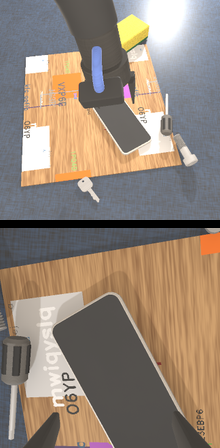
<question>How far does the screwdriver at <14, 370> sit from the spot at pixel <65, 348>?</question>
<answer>Somewhere around 46 mm.</answer>
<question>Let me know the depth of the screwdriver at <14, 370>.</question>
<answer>Its depth is about 185 mm.</answer>
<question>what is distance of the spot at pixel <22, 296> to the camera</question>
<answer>Maybe 198 mm.</answer>
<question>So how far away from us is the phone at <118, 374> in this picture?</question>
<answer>Depth: 180 mm.</answer>
